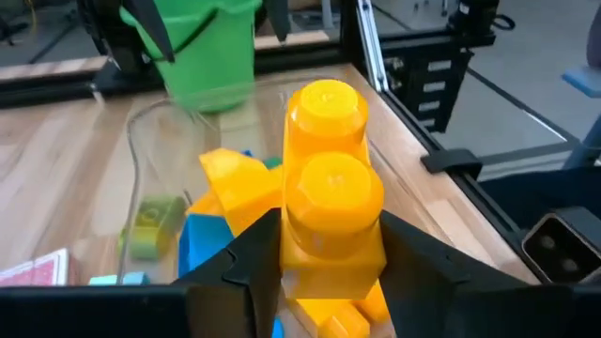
- Quick one: depth of the spot at (x=131, y=302) in m?
- 0.034 m.
- Has the spot at (x=193, y=175) got more than 0.1 m of space between it and the camera?
- Yes.
- More than 0.2 m between the camera and the spot at (x=182, y=90)?
- Yes.
- For the spot at (x=142, y=224) and the spot at (x=73, y=65), which is farther from the camera?
- The spot at (x=73, y=65).
- At what distance from the camera does the spot at (x=465, y=136) appear in m?
- 1.769 m.
- From this vantage point, how far off is the spot at (x=548, y=147) in m?
- 1.667 m.
- Can you measure the spot at (x=465, y=136) to the spot at (x=142, y=224) in m?
- 1.878 m.
